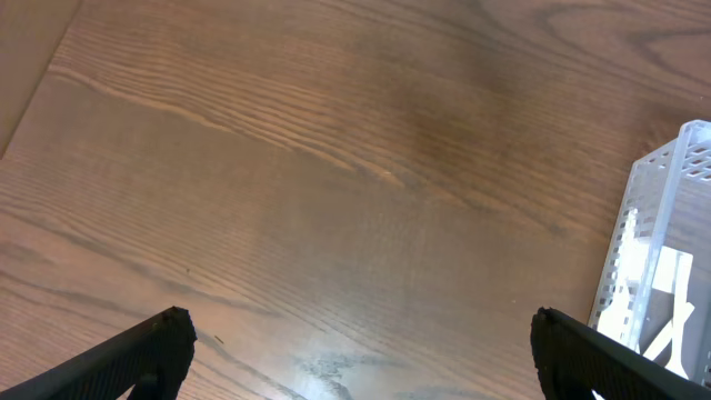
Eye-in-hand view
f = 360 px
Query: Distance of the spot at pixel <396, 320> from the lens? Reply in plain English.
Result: That's 0.39 m.
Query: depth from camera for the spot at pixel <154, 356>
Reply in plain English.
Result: 0.08 m, roughly.
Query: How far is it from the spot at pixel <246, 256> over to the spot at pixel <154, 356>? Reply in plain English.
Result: approx 0.35 m
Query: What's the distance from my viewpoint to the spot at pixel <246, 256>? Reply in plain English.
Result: 0.42 m or so.
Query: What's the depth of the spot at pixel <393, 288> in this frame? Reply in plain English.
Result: Depth: 0.39 m.
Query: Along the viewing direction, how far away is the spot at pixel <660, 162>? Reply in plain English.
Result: That's 0.35 m.
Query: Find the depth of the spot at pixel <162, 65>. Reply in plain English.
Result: 0.47 m, roughly.
